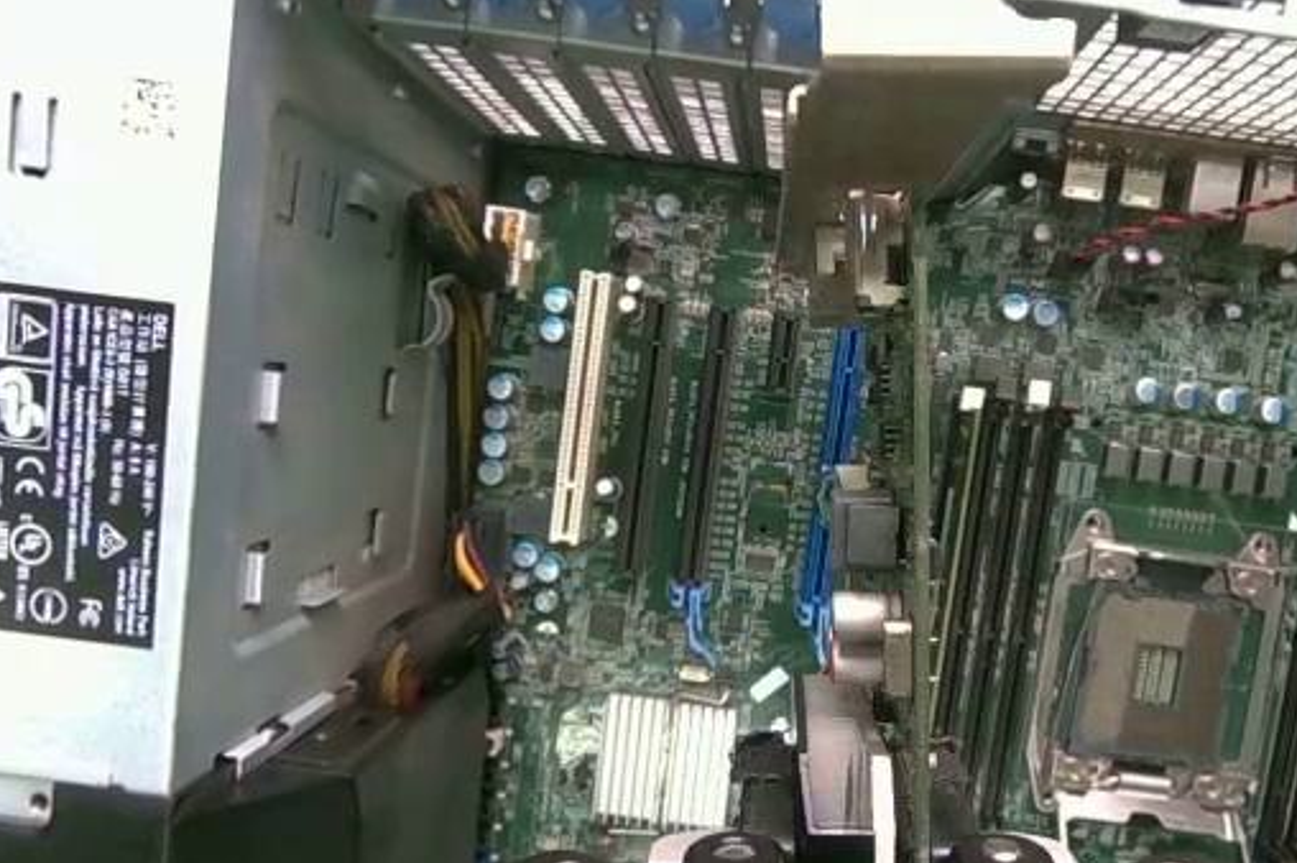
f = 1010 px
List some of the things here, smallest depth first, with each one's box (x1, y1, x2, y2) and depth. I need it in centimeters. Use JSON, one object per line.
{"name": "white expansion slot", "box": [549, 271, 615, 546], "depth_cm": 30.8}
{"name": "blue expansion slot", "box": [797, 327, 866, 664], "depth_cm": 31.7}
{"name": "black memory slot", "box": [618, 296, 671, 572], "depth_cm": 32.0}
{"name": "black memory slot", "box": [679, 306, 735, 582], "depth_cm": 32.0}
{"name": "black memory slot", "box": [937, 401, 1006, 735], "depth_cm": 32.3}
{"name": "black memory slot", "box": [955, 403, 1034, 774], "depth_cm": 32.3}
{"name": "black memory slot", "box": [975, 411, 1065, 827], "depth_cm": 32.6}

